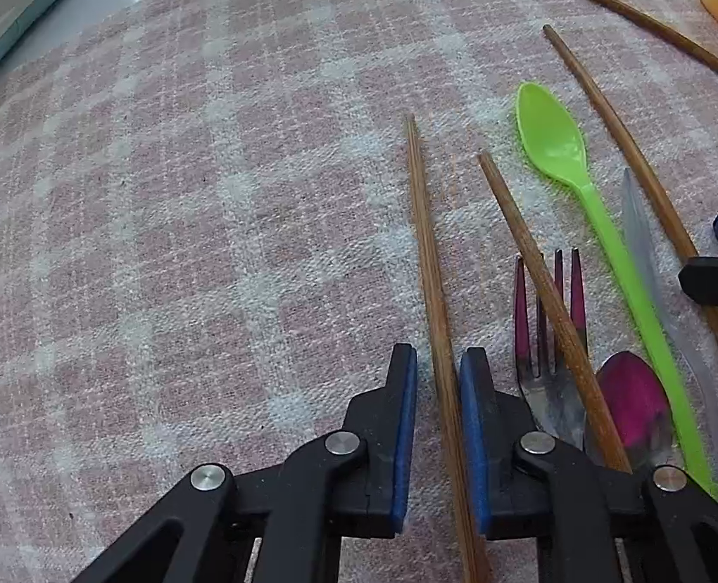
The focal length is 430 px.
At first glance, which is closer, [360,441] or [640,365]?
[360,441]

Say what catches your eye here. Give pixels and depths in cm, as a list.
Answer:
- green plastic spoon (553, 137): 13.7 cm
- metal fork (546, 355): 12.5 cm
- pink-and-white checked cloth (148, 228): 14.8 cm
- metal spoon (634, 401): 10.5 cm

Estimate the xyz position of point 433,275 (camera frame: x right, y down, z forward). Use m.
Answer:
(0.023, -0.005, 0.134)

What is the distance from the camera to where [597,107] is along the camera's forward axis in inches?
5.70

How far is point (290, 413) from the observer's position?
5.09 inches

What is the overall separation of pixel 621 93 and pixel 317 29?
138 millimetres

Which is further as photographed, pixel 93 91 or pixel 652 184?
pixel 93 91

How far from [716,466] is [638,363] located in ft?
0.20

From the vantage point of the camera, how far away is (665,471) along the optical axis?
2.33 inches

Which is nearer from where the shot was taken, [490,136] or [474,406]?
[474,406]

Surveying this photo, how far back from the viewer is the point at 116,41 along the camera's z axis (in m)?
0.18

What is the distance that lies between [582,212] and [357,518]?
124 mm

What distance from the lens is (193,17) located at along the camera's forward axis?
0.578 feet

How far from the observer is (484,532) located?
0.07 metres

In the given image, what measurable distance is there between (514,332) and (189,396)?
0.11 meters

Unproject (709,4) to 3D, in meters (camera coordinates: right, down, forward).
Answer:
(0.208, -0.175, 0.154)

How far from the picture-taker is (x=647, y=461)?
10.5 centimetres

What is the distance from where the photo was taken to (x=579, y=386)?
0.11m
